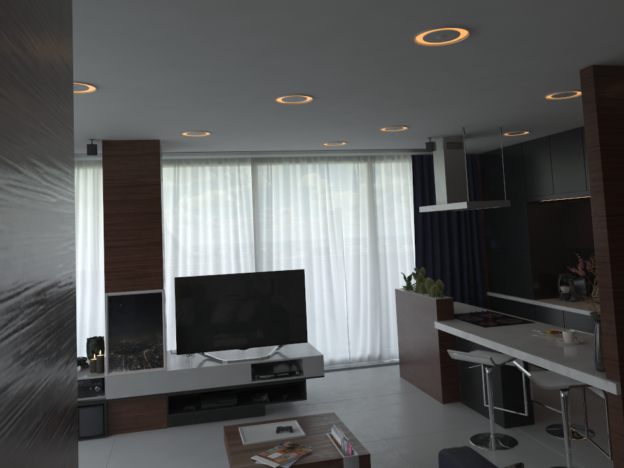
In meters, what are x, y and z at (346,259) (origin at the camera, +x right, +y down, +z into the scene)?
(0.42, 0.31, 7.00)

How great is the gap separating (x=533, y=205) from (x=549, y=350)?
280 cm

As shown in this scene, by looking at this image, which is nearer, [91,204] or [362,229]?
[91,204]

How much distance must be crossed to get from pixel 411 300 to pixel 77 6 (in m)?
4.63

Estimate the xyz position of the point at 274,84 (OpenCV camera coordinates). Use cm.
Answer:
(-22, -89, 329)

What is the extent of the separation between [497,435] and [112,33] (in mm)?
3973

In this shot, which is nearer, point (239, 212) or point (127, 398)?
point (127, 398)

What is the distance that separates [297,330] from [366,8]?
3.82 metres

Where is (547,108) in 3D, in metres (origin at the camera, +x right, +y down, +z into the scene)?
(1.89, -1.00, 4.43)

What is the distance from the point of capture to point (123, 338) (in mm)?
4970

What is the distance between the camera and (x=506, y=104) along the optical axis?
420 cm

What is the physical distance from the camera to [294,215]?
686 cm

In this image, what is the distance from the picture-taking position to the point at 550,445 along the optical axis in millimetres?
4334

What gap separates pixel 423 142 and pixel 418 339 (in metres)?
2.07

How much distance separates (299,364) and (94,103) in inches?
122

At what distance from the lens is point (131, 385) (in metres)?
4.96

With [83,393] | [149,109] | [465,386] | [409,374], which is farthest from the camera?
[409,374]

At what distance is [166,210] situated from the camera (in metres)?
6.53

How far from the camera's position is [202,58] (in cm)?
271

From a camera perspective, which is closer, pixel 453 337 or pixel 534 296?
pixel 453 337

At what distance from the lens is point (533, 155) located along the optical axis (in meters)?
6.21

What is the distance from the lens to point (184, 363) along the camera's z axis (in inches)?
208

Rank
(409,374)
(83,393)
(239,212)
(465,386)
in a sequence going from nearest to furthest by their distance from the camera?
(83,393) < (465,386) < (409,374) < (239,212)
